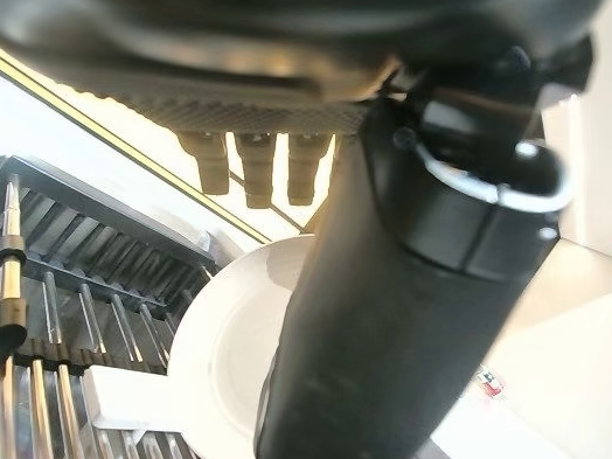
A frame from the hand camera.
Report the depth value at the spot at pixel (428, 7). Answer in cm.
Its depth is about 4.9 cm.
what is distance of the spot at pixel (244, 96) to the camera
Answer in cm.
Maybe 6.6 cm.
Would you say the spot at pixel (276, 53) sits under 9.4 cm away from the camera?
yes
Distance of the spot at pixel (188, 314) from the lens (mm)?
347 mm from the camera.
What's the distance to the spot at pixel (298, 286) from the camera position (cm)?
That's 8.5 cm.
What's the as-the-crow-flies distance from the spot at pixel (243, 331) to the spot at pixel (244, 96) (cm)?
About 30.6 cm apart.
